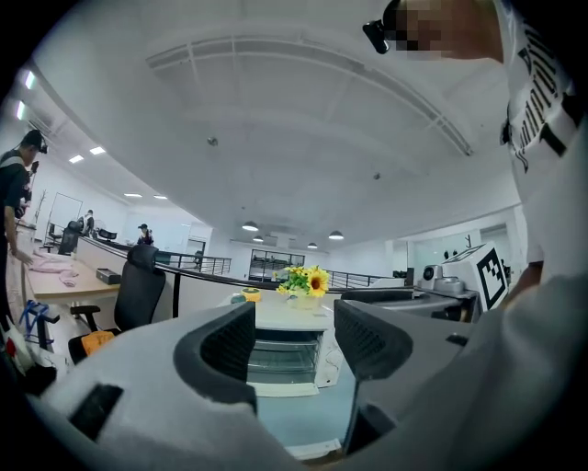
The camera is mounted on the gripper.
toaster oven (x, y): column 287, row 316
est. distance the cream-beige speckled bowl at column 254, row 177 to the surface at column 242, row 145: no cream-beige speckled bowl in view
the surface at column 211, row 284 camera depth: 85 centimetres
depth at the surface at column 295, row 118: 205 centimetres
